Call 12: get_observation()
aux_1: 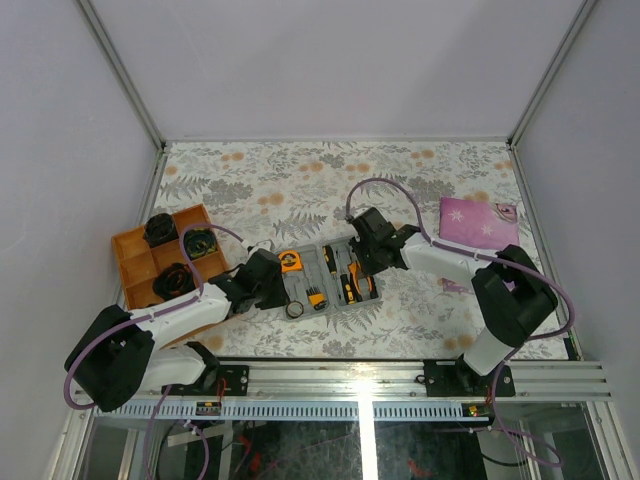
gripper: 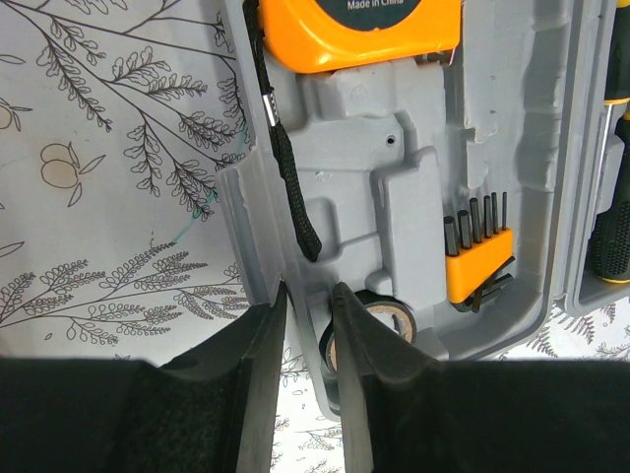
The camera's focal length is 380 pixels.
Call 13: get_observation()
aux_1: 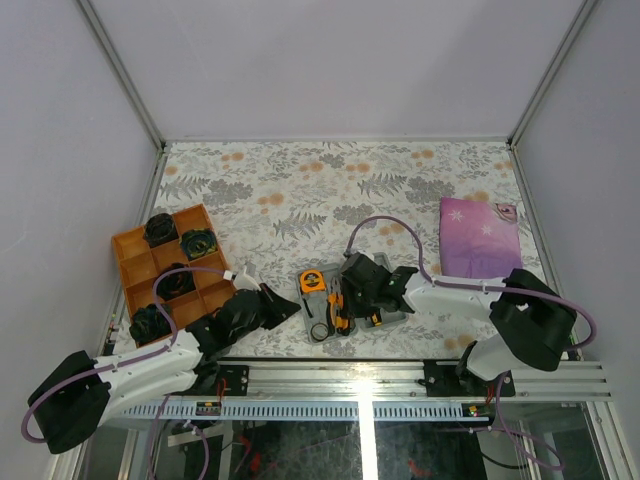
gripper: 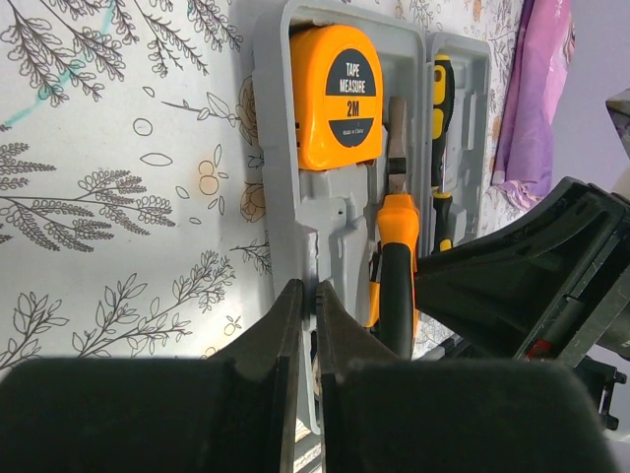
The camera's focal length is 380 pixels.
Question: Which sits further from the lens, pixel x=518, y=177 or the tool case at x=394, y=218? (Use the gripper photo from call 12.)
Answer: Pixel x=518, y=177.

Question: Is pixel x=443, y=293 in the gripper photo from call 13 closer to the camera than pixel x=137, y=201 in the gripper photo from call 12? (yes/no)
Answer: No.

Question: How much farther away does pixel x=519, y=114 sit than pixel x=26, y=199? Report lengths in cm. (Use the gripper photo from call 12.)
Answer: 4.0 centimetres.

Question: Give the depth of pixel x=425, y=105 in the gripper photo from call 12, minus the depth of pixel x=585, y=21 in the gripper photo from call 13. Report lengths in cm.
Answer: -50.7 centimetres.

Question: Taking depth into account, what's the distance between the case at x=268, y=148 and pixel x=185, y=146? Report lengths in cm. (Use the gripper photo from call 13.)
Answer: 3.2 centimetres.

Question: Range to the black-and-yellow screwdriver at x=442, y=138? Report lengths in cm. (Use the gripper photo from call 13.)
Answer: 25.6 centimetres.

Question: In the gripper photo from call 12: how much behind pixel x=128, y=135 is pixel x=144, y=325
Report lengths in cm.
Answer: 2.4 centimetres.

